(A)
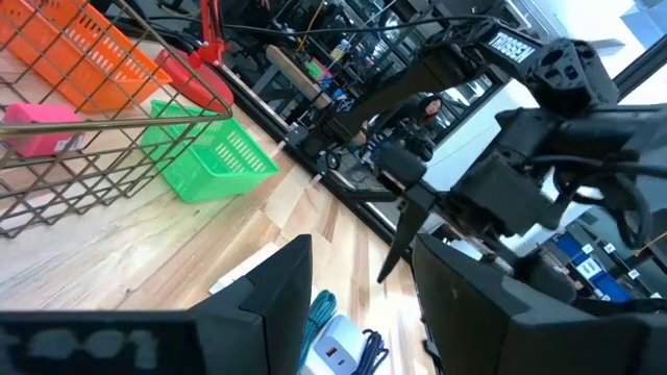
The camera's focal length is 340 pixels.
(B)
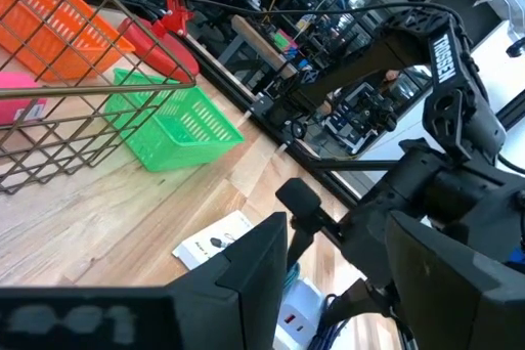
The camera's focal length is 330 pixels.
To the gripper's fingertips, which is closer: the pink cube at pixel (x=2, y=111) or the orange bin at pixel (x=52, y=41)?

the pink cube

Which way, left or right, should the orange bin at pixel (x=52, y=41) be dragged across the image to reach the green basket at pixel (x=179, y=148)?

right

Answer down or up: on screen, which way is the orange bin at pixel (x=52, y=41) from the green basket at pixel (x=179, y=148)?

up

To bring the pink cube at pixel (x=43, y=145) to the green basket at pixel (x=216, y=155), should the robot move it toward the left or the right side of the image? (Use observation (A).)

right

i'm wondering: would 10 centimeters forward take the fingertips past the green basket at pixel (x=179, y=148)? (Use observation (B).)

no

